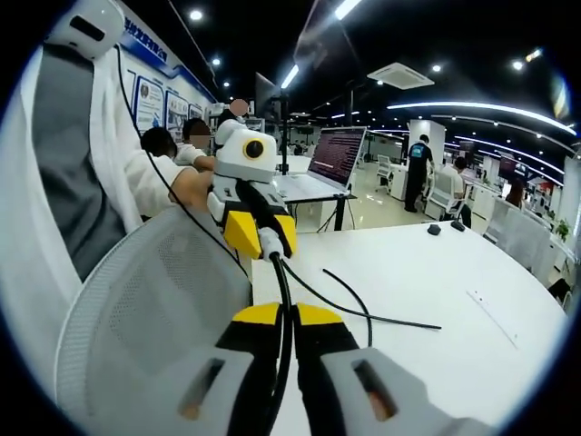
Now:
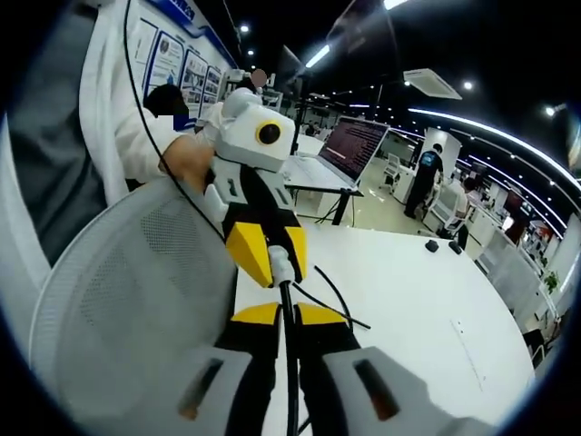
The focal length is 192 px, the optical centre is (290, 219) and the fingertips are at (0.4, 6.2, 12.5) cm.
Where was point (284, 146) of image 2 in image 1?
[269, 158]
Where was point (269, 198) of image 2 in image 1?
[260, 198]
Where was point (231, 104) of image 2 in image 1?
[220, 133]
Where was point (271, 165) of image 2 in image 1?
[262, 177]
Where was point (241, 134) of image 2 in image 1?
[231, 153]
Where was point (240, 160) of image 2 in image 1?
[234, 175]
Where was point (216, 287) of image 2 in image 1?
[233, 302]
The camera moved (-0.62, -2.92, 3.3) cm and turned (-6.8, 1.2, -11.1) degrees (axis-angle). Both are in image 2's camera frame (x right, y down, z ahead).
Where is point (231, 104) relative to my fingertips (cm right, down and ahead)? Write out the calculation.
Match in image 1: (220, 133)
Lens distortion: too large to triangulate
Depth ≈ 16.3 cm
Right of the camera ≈ -6.0 cm
Down from the camera ≈ -11.8 cm
Offset = (right, down, depth) - fingertips = (-6.0, -11.8, 16.3) - (0.4, 6.2, 12.5) = (-6.4, -18.0, 3.8) cm
Would the fingertips close on that exact spot? no
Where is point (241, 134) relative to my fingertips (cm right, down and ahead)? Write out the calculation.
Match in image 1: (231, 153)
Lens distortion: too large to triangulate
Depth ≈ 16.4 cm
Right of the camera ≈ -4.7 cm
Down from the camera ≈ -8.0 cm
Offset = (right, down, depth) - fingertips = (-4.7, -8.0, 16.4) - (0.4, 6.2, 12.5) = (-5.1, -14.2, 3.9) cm
Would the fingertips close on that exact spot? no
